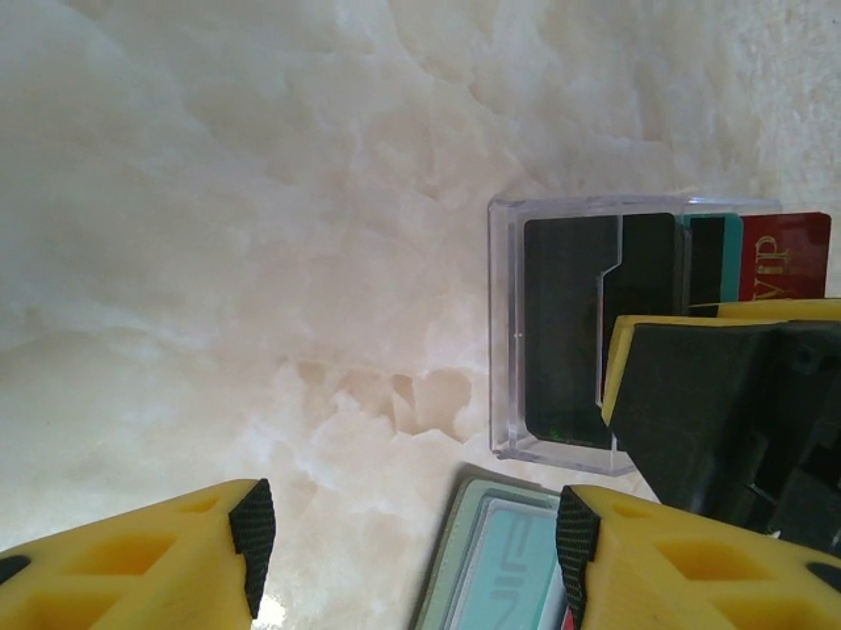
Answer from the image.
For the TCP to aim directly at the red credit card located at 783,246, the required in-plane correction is 15.3 centimetres right and 0.6 centimetres up.
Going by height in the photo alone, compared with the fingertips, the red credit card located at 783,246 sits higher.
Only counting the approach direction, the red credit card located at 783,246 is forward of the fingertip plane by 13.7 centimetres.
